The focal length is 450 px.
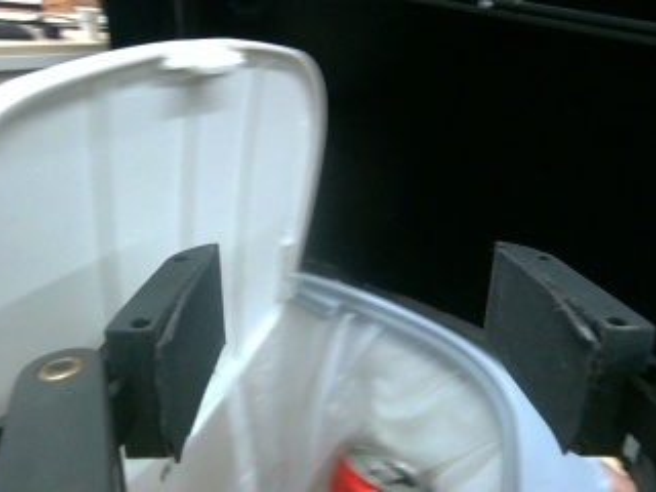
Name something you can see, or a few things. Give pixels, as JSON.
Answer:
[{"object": "red can", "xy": [370, 472]}, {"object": "lid", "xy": [85, 206]}, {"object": "clear plastic liner", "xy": [361, 386]}]

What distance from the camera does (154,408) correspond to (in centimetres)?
7.2

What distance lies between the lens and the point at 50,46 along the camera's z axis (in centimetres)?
132.5

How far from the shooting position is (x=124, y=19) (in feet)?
3.737

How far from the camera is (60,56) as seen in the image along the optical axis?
4.474 feet
